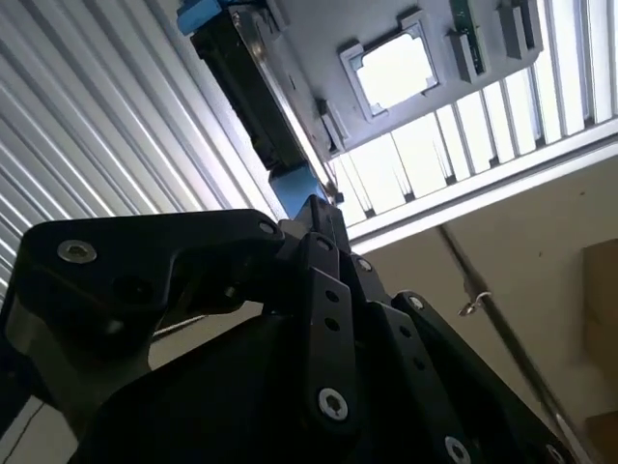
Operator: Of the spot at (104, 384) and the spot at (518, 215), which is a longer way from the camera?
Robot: The spot at (518, 215)
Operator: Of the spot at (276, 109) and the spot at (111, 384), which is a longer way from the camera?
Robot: The spot at (276, 109)
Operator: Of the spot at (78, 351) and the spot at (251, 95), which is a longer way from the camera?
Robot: The spot at (251, 95)
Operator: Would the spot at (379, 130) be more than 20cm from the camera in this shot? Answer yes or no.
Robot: Yes
